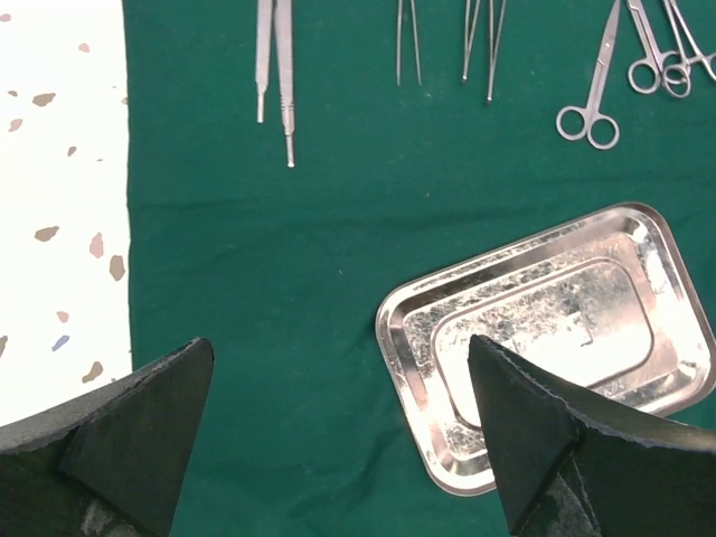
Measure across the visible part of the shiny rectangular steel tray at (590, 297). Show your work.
Actual size ≈ 24.8 cm
Edges: (402, 405), (692, 289)
Apparent size = √((692 − 402)² + (405 − 289)²) = 312 px
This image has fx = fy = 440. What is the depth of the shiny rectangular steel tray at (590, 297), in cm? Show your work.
Distance = focal length × actual size / apparent size = 440 × 24.8 / 312 = 35.0 cm
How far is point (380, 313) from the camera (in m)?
0.333
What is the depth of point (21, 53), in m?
0.337
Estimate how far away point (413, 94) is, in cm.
34.8
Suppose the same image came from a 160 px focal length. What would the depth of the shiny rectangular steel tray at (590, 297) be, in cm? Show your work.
Distance = focal length × actual size / apparent size = 160 × 24.8 / 312 = 12.7 cm
